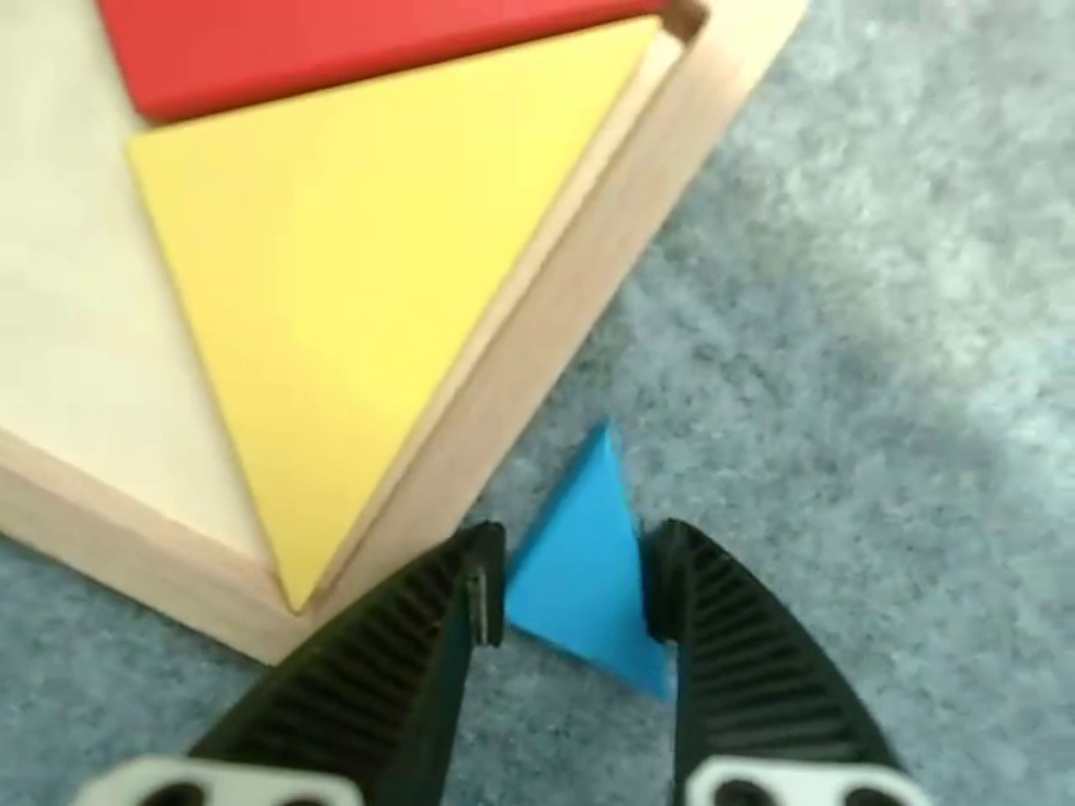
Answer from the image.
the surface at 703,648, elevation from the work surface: 3.1 cm
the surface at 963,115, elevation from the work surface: 0.0 cm
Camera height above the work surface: 11.2 cm
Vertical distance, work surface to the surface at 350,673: 3.3 cm
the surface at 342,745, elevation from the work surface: 4.4 cm
